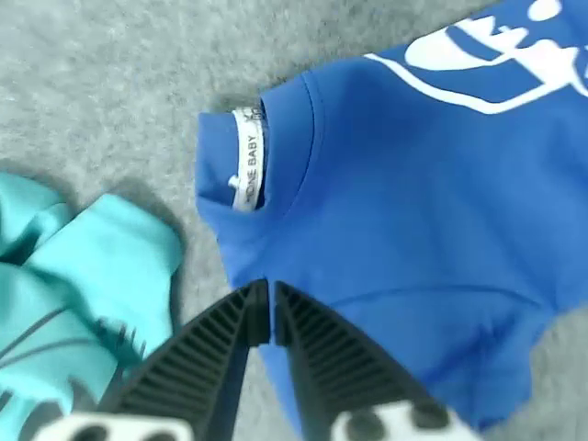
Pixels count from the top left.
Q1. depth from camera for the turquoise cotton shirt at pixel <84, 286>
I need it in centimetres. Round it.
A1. approximately 20 centimetres

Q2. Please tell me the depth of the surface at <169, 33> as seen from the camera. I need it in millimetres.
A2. approximately 209 millimetres

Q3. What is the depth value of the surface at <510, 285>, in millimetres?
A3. approximately 194 millimetres

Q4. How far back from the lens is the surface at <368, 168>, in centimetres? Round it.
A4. approximately 20 centimetres

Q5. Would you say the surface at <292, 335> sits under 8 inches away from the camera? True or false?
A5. true

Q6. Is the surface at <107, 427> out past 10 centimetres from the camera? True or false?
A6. false

